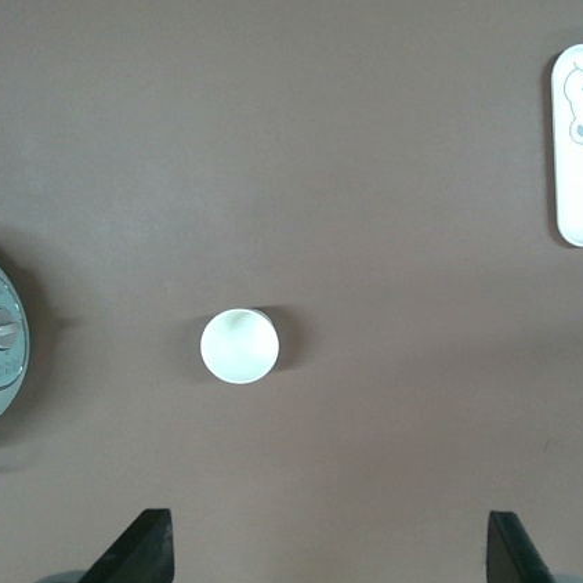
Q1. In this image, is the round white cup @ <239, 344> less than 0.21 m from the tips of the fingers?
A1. Nope.

